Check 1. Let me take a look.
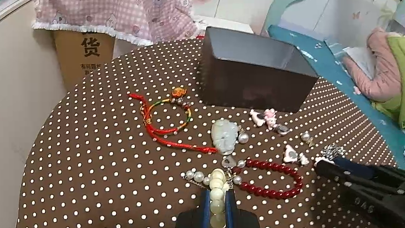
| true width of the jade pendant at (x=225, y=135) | 29 millimetres |
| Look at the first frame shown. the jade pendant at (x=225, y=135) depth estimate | 219 millimetres |
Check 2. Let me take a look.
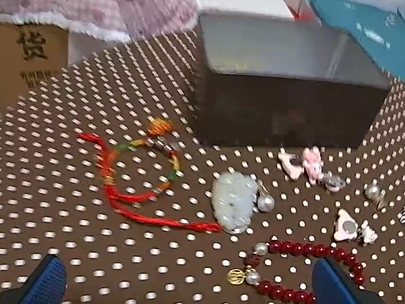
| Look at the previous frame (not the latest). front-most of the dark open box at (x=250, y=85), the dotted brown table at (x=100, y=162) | the dotted brown table |
